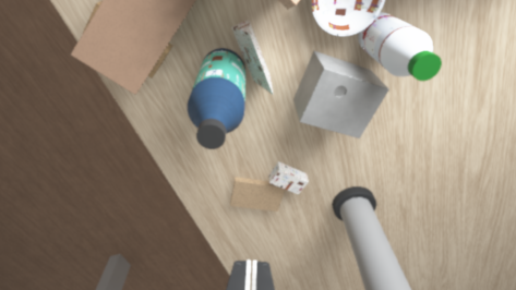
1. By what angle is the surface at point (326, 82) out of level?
1 deg
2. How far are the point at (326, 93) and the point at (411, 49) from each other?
0.116 meters
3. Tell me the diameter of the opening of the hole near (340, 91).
0.017 meters
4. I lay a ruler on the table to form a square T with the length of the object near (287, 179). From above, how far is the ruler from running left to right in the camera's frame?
59 deg
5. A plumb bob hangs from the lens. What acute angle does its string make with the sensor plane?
57 deg
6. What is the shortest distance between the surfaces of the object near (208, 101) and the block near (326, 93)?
0.089 meters
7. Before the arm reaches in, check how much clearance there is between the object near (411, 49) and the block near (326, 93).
0.024 meters
